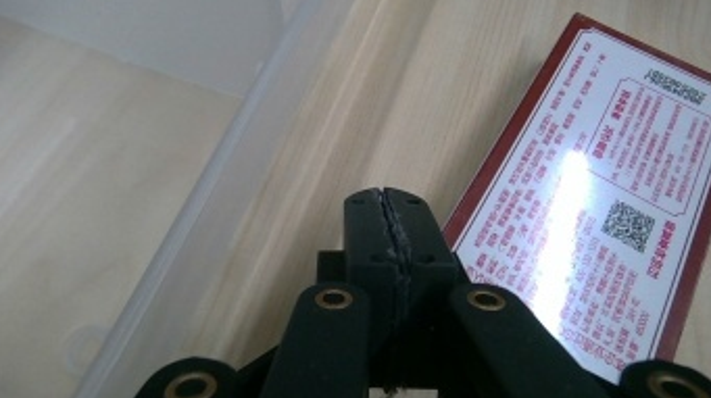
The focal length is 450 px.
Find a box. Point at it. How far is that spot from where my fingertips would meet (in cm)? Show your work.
Where the fingertips would meet: pixel (380, 228), depth ~ 11.4 cm
Box: pixel (580, 228), depth ~ 11.4 cm
Ahead = object depth - fingertip depth = 11.4 - 11.4 = 0.0 cm
Right of the fingertips ~ 5.1 cm
Down from the fingertips ~ 0.0 cm
Total distance = sqrt(ahead**2 + right**2 + down**2) = sqrt(0.0**2 + 5.1**2 + 0.0**2) = 5.1 cm
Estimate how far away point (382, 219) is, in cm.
9.4
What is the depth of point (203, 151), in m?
0.15
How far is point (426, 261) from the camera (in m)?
0.08
